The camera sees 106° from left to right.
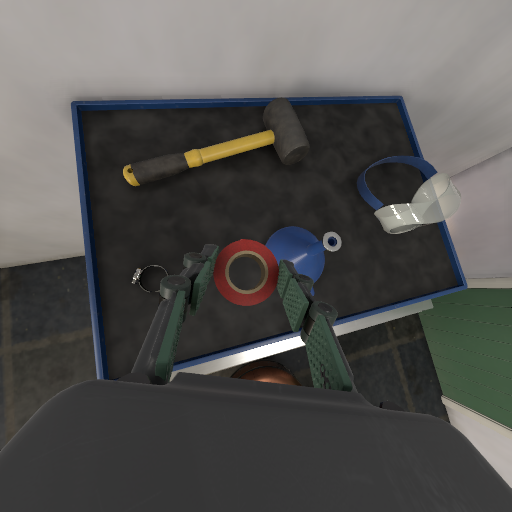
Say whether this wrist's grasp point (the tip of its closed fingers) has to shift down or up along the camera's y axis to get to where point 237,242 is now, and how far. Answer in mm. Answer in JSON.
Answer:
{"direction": "up", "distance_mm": 28}

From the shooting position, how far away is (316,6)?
269 mm

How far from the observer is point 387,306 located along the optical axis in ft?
1.175

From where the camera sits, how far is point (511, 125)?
694 millimetres

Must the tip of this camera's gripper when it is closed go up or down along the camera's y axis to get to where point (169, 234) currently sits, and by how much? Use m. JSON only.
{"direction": "up", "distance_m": 0.051}

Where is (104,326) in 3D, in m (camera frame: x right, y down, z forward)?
(-0.225, 0.105, 0.284)

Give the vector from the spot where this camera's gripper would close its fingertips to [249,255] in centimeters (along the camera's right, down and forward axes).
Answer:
(0.0, -1.5, 2.2)

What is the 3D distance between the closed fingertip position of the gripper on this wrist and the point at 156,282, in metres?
0.206

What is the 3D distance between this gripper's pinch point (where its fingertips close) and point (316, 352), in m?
0.087

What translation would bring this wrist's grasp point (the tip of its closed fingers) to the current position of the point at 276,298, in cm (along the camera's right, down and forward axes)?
(4.3, 5.9, 16.5)

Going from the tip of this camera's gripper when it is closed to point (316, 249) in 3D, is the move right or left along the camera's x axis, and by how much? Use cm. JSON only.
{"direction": "right", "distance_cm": 8.7}

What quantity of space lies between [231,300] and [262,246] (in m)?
0.059

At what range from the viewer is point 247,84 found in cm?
35.5

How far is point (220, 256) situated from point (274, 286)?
0.058 meters

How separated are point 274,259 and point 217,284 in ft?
0.193

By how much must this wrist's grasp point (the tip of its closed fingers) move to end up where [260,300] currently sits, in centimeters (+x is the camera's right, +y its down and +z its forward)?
(1.1, 2.6, 0.8)

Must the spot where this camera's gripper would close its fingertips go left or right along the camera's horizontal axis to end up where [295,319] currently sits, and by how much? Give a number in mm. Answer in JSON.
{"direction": "right", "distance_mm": 33}

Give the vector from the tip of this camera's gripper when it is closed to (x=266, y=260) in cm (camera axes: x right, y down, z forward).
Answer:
(1.7, -1.1, 1.5)

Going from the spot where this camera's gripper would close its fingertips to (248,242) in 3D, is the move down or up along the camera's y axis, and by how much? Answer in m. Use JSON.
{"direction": "up", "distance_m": 0.028}

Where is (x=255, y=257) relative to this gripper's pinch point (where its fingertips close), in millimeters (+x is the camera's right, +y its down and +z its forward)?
(6, -13, 20)
